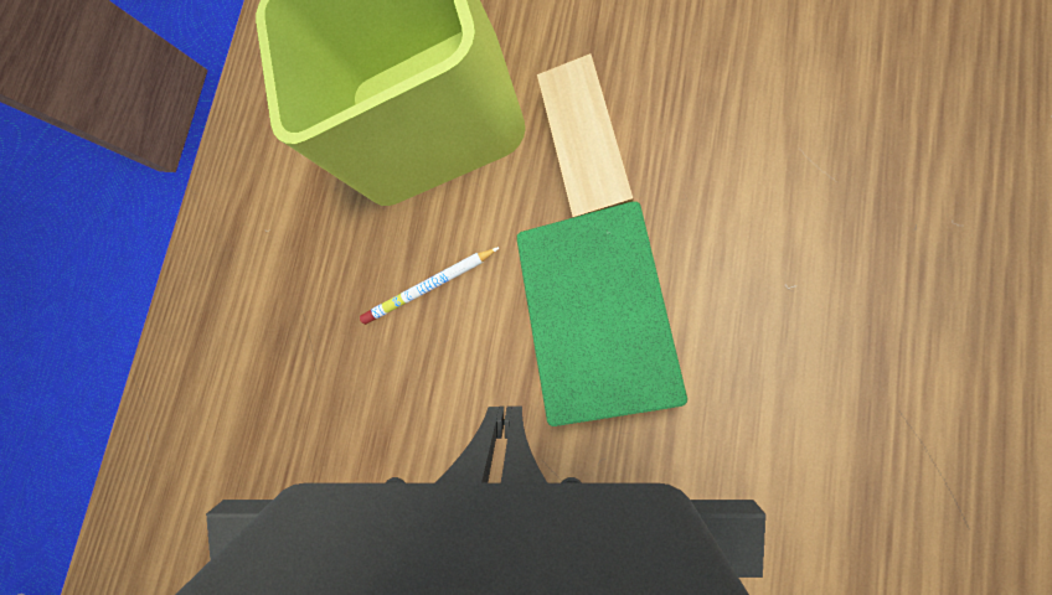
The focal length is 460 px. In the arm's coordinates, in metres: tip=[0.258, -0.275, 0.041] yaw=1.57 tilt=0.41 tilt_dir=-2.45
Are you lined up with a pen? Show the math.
Pen: at (426, 286)
Where the gripper would land: (560, 406)
Error right in the image ≈ -0.094 m
Error up in the image ≈ 0.076 m
Image right, in the arm's axes = (cos(yaw), sin(yaw)) = (cos(1.57), sin(1.57)) = (0.001, 1.000)
Image up, in the arm's axes = (-sin(yaw), cos(yaw)) = (-1.000, 0.001)
Move = error right × image right + error up × image up = -0.094 × (0.001, 1.000) + 0.076 × (-1.000, 0.001) = (-0.076, -0.094) m
Target = tip + move = (0.258, -0.275) + (-0.076, -0.094) = (0.182, -0.369) m
Length of the move = √((-0.076)² + (-0.094)²) = 0.121 m
Lined up (within 0.02 m)? 0.121 ≥ 0.02, so no
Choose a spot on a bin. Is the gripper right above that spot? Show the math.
Bin: at (402, 120)
Where the gripper would land: (560, 406)
Error right in the image ≈ -0.077 m
Error up in the image ≈ 0.155 m
Image right, in the arm's axes = (cos(yaw), sin(yaw)) = (cos(1.57), sin(1.57)) = (0.001, 1.000)
Image up, in the arm's axes = (-sin(yaw), cos(yaw)) = (-1.000, 0.001)
Move = error right × image right + error up × image up = -0.077 × (0.001, 1.000) + 0.155 × (-1.000, 0.001) = (-0.155, -0.077) m
Target = tip + move = (0.258, -0.275) + (-0.155, -0.077) = (0.103, -0.352) m
Length of the move = √((-0.155)² + (-0.077)²) = 0.173 m
Lined up (within 0.02 m)? 0.173 ≥ 0.02, so no
